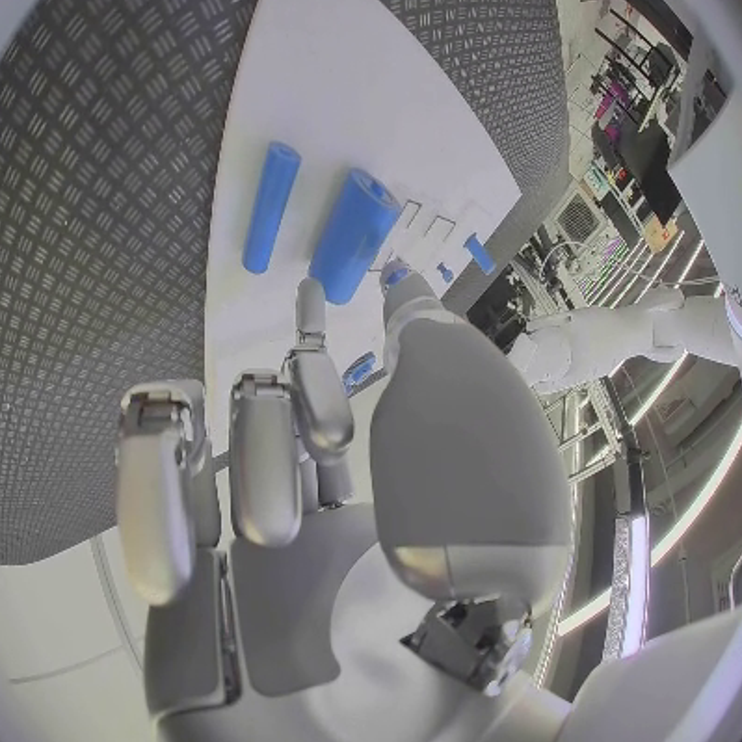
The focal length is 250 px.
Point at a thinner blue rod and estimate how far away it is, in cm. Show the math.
Position in the image: (270, 203)
Opposite edges: (251, 271), (286, 145)
Span in the image = √((286 - 251)² + (271 - 145)²) = 131 px
Real span ≈ 4.9 cm
Distance from the camera = focal length · real span / span in the image = 250 · 4.9 / 131 = 9.4 cm
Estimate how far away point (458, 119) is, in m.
0.13
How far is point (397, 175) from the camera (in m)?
0.15
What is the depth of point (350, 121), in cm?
10.1
